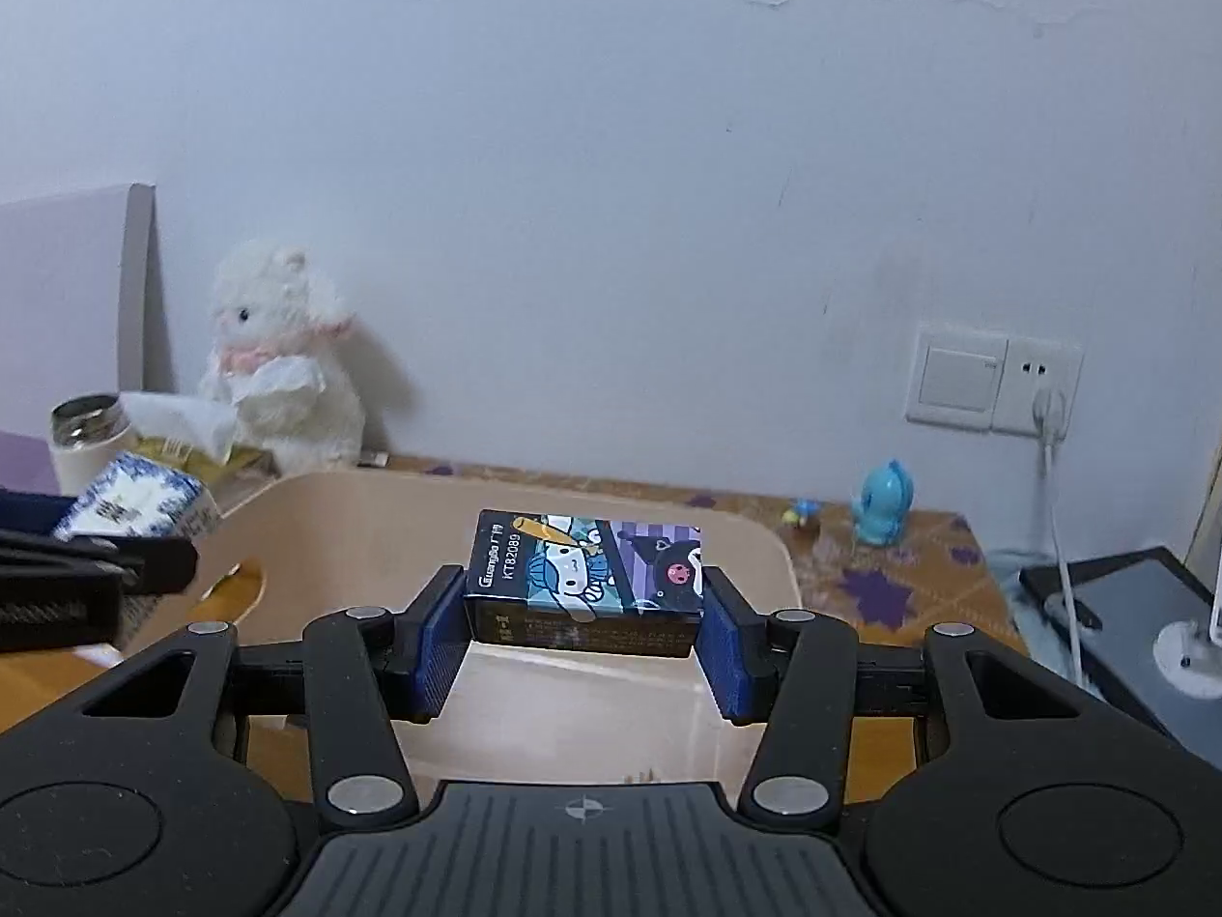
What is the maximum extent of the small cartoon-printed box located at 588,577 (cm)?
Best guess, 4cm.
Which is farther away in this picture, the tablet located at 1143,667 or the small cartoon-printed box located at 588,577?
The farther one is the tablet.
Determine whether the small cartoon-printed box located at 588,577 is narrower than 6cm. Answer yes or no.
Yes
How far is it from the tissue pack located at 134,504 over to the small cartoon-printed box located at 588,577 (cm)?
It's about 17cm.
